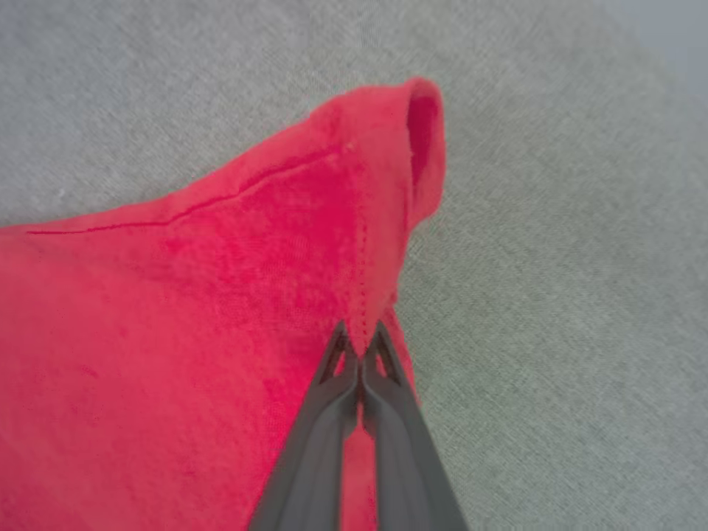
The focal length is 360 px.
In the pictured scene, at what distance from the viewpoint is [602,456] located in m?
0.160

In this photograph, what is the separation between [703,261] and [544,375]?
9.1 cm

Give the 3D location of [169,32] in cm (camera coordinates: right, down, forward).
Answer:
(-7.7, -9.8, 15.0)

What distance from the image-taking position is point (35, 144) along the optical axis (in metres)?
0.151

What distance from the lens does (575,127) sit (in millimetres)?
155

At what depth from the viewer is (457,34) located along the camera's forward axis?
15.4cm

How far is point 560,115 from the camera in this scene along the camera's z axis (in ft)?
0.509

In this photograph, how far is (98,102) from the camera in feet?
0.492

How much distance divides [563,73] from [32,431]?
0.891 feet

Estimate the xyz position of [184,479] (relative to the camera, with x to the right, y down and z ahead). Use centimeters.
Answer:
(-6.9, 8.7, 14.6)

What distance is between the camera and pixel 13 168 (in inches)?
5.97

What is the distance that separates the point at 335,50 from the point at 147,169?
93 mm

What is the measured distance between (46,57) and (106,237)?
0.283ft

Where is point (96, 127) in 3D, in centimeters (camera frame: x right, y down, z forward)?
(-10.8, -5.8, 15.0)

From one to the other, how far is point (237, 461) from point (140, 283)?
80mm

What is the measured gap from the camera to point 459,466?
15.8 centimetres

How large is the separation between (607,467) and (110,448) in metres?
0.215

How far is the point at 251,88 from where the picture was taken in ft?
0.493
